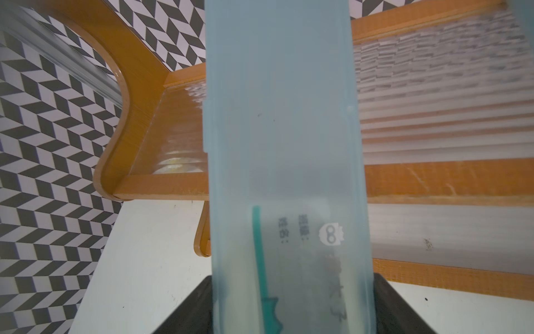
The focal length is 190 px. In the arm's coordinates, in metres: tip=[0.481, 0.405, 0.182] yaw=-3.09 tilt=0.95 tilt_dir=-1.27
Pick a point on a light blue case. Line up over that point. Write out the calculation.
Light blue case: pixel (264, 49)
Spot straight below the gripper: (284, 279)
Error right in the image ~ 0.003 m
Error up in the image ~ 0.101 m
Image right, in the arm's axes = (cos(yaw), sin(yaw)) = (cos(-3.09), sin(-3.09)) = (-0.999, -0.052)
Image up, in the arm's axes = (-sin(yaw), cos(yaw)) = (0.052, -0.999)
Move = error right * image right + error up * image up = 0.003 * (-0.999, -0.052) + 0.101 * (0.052, -0.999) = (0.002, -0.101) m
Goal = tip + move = (0.481, 0.405) + (0.002, -0.101) = (0.483, 0.304) m
Length of the move = sqrt(0.002**2 + (-0.101)**2) = 0.101 m
Lined up to begin with (within 0.02 m)? 0.101 >= 0.02, so no
